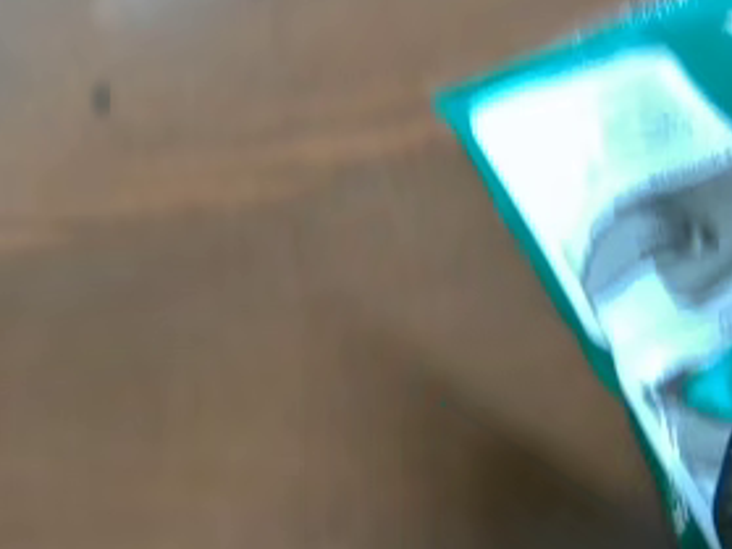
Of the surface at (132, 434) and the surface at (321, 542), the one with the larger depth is the surface at (132, 434).
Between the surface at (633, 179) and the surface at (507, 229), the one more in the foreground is the surface at (633, 179).
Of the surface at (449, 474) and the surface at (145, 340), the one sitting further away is the surface at (145, 340).
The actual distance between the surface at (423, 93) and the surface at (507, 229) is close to 7.4 centimetres.
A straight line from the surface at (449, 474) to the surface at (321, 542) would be 3.7 centimetres long.
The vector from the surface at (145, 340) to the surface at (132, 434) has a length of 3.4 centimetres.
